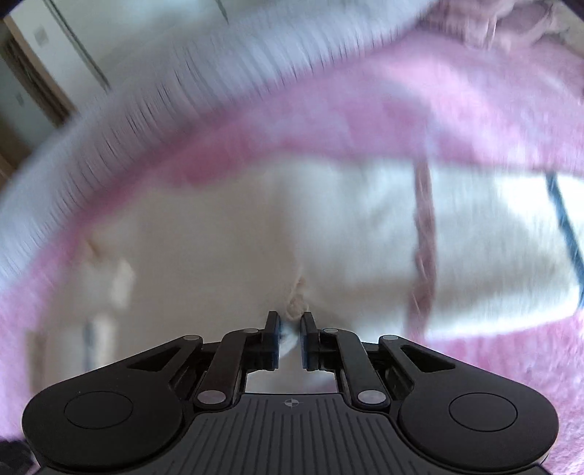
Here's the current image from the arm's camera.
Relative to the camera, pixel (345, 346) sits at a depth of 9 cm.
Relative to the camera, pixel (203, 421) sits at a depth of 5 cm.
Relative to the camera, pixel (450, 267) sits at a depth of 18 cm.
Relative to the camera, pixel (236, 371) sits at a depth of 7 cm.
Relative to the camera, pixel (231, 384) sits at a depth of 6 cm.
